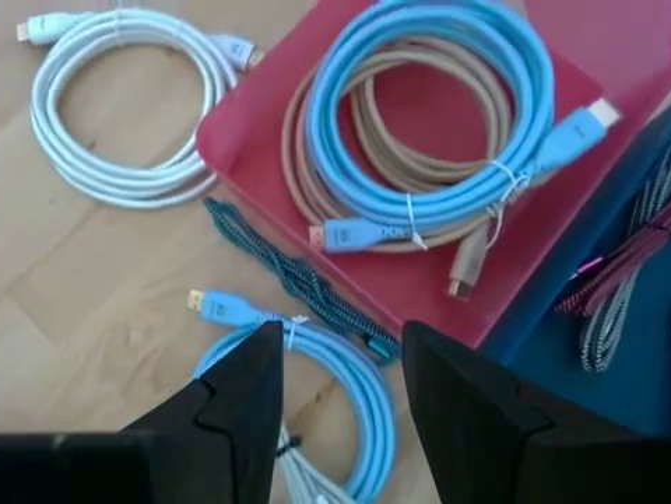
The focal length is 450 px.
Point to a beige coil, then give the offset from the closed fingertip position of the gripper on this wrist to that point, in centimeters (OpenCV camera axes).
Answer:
(408, 177), offset (4.7, -7.0, 19.6)

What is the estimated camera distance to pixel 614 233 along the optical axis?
310 mm

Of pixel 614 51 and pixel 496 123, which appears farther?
pixel 614 51

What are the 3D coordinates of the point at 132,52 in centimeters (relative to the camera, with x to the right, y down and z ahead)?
(-14.7, -14.4, 31.5)

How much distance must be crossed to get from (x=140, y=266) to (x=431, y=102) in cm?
23.0

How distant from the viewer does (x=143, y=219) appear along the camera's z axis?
29.4 centimetres

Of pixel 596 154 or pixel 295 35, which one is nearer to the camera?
pixel 295 35

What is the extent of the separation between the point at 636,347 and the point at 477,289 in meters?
0.12

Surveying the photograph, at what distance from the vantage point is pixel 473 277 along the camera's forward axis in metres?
0.28

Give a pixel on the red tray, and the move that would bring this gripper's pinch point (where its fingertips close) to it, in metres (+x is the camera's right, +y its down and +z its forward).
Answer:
[631,84], offset (0.202, -0.135, 0.217)

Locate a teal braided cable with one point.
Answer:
[295, 286]

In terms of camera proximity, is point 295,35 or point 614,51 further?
point 614,51

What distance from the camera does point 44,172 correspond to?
0.29 meters

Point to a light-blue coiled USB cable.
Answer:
(329, 378)

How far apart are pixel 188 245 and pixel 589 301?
24.3 centimetres

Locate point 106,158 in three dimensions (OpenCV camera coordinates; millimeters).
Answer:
(-158, -64, 299)

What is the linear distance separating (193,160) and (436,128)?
16.9cm

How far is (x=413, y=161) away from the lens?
0.30 meters

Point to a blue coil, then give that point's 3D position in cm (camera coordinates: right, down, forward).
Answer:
[435, 97], at (7.0, -11.0, 32.8)

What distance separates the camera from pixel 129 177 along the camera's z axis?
28.8 cm

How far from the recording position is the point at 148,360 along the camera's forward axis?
0.28 metres

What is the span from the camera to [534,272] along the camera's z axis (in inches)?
10.66
